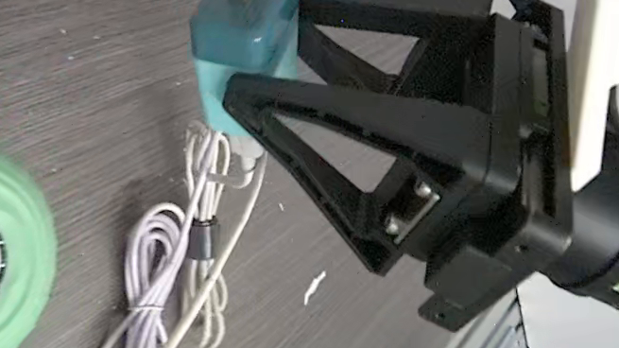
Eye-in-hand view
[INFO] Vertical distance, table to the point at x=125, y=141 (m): 0.000
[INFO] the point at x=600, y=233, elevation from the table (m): 0.261
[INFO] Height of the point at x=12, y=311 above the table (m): 0.112
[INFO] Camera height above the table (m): 0.320
